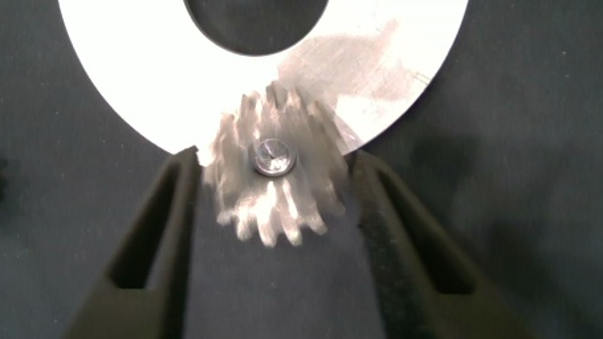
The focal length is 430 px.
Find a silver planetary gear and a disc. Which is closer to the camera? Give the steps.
Silver planetary gear: at (276, 174), depth: about 12.2 cm
Disc: at (362, 65), depth: about 14.9 cm
Depths: 12.2 < 14.9
Closer: silver planetary gear
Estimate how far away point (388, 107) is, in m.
0.15
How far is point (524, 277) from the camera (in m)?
0.18
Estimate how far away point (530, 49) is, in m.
0.15
